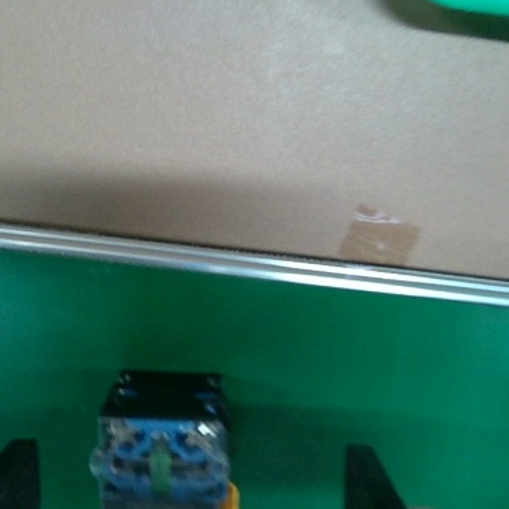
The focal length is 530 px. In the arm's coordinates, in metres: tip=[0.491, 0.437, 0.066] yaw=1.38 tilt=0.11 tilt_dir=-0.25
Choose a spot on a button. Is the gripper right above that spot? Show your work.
Button: pixel (163, 462)
Spot straight below the gripper: (196, 450)
Offset right in the image: about -0.010 m
Offset up in the image: about -0.004 m
Image right, in the arm's axes = (cos(yaw), sin(yaw)) = (cos(1.38), sin(1.38)) = (0.190, 0.982)
Image up, in the arm's axes = (-sin(yaw), cos(yaw)) = (-0.982, 0.190)
Move = offset right * image right + offset up * image up = -0.010 * (0.190, 0.982) + (-0.004) * (-0.982, 0.190) = (0.002, -0.011) m
Goal = tip + move = (0.491, 0.437) + (0.002, -0.011) = (0.493, 0.426) m
Length of the move = sqrt(0.002^2 + (-0.011)^2) = 0.011 m
Lined up (within 0.02 m)? 0.011 < 0.02, so yes
